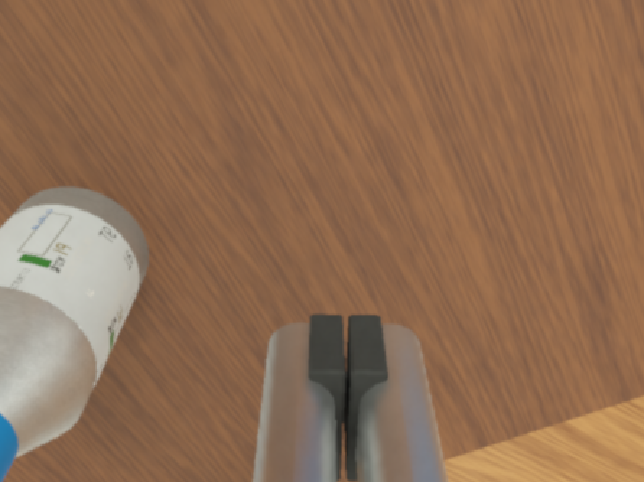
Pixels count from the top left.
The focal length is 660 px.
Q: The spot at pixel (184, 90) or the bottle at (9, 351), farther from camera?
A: The spot at pixel (184, 90).
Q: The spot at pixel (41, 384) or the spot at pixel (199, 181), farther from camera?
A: The spot at pixel (199, 181).
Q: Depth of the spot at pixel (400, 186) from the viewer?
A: ~23.6 cm.
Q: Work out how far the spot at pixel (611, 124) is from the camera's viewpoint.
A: ~22.4 cm.
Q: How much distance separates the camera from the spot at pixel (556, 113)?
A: ~22.2 cm.
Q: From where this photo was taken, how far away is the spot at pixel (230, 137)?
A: ~22.8 cm.
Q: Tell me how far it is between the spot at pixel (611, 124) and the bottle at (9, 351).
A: ~20.0 cm.
